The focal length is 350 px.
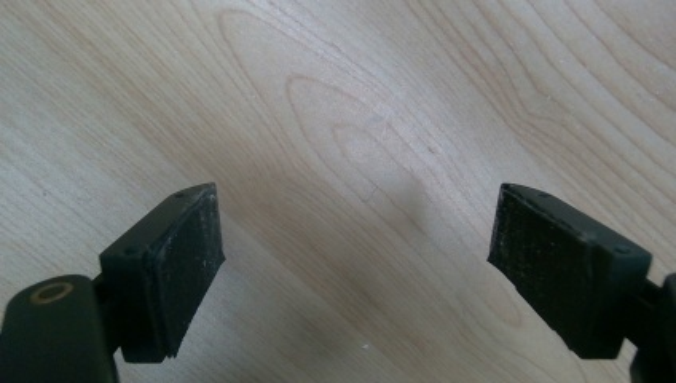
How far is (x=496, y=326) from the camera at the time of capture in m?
0.130

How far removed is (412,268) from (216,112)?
0.281 feet

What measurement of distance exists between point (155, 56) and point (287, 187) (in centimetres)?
5.8

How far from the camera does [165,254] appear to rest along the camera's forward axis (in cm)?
6.4

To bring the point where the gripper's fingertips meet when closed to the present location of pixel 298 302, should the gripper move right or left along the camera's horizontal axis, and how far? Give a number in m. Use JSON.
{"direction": "left", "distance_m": 0.022}

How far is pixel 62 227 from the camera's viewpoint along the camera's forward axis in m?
0.109

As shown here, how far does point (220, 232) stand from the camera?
111mm

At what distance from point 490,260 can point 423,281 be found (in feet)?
0.107

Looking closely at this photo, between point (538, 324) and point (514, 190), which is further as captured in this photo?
point (538, 324)

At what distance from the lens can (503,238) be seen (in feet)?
0.300

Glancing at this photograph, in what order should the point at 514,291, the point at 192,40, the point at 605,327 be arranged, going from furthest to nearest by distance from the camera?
1. the point at 514,291
2. the point at 192,40
3. the point at 605,327

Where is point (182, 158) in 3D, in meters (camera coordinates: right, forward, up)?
(-0.050, 0.112, 0.010)

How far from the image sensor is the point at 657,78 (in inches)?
5.14

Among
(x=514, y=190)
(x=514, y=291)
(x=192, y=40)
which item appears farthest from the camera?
(x=514, y=291)

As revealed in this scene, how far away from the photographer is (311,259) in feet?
0.392

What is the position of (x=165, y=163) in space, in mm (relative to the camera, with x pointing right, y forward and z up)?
(-55, 111, 9)

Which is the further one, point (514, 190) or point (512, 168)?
point (512, 168)

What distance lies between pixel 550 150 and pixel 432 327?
7.9 centimetres

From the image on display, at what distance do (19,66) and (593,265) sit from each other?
15.8 cm

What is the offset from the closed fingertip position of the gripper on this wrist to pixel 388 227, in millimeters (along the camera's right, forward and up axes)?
(9, 10, -6)

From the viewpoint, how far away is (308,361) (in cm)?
12.3

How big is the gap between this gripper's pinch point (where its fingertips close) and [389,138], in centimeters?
2.7

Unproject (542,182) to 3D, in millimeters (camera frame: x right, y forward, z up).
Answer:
(76, 128, 3)

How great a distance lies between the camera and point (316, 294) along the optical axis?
121mm

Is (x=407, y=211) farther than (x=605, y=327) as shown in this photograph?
Yes

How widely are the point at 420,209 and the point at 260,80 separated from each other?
7.0 centimetres

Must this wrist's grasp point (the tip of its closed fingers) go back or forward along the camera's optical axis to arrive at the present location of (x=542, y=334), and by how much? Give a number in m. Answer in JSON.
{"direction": "forward", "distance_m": 0.021}
